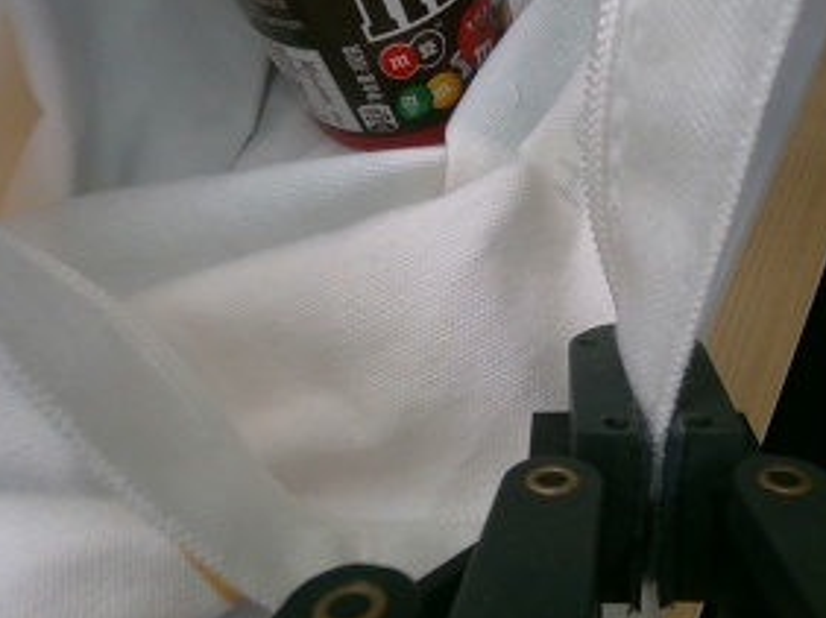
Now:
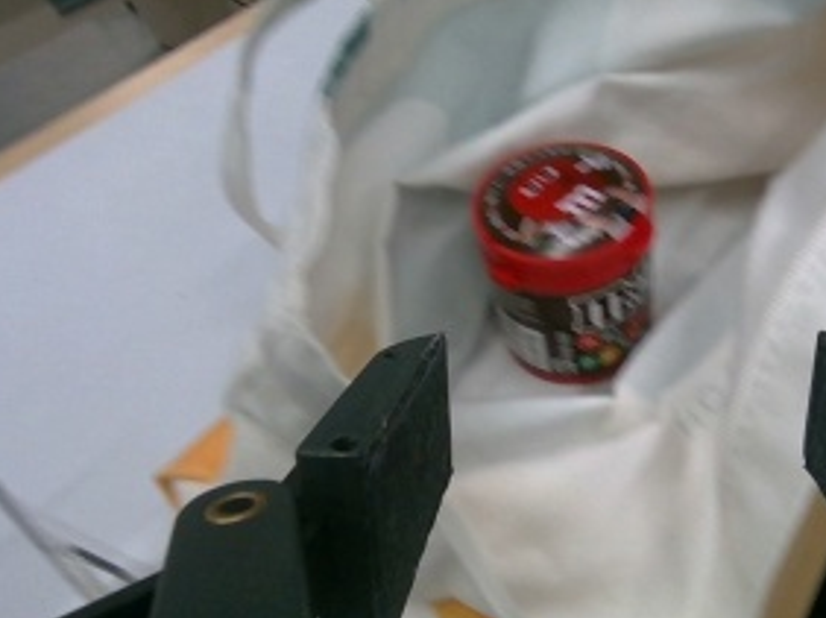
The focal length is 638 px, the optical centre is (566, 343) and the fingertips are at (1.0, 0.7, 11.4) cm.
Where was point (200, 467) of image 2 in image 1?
out of view
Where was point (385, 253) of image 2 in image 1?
out of view
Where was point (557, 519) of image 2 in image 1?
[356, 340]
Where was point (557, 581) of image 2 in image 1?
[364, 440]
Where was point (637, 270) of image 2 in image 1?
out of view
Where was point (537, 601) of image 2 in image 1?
[333, 476]
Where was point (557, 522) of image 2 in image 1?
[356, 345]
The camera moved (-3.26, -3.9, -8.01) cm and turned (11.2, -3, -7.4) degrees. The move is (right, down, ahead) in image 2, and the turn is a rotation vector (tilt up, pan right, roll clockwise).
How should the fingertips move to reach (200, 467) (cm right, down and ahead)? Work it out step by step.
Same point in image 1: out of view, so can't triangulate
Depth ≈ 21.2 cm
Right of the camera ≈ -12.3 cm
Down from the camera ≈ 4.2 cm
Offset = (right, down, depth) − fingertips = (-12.3, 4.2, 21.2) − (1.0, 0.7, 11.4) = (-13.3, 3.5, 9.8) cm
If I closed now, would that point be between the fingertips? no
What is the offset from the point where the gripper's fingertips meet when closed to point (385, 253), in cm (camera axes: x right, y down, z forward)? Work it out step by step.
Same point in image 1: out of view, so can't triangulate
Depth ≈ 23.4 cm
Right of the camera = (x − centre x) × depth / focal length = (385 − 566) × 23.4 / 638 = -6.6 cm
Down from the camera = (y − centre y) × depth / focal length = (253 − 343) × 23.4 / 638 = -3.3 cm
Offset = (right, down, depth) − fingertips = (-6.6, -3.3, 23.4) − (1.0, 0.7, 11.4) = (-7.6, -4.0, 12.0) cm
If I closed now, would that point be between the fingertips? no
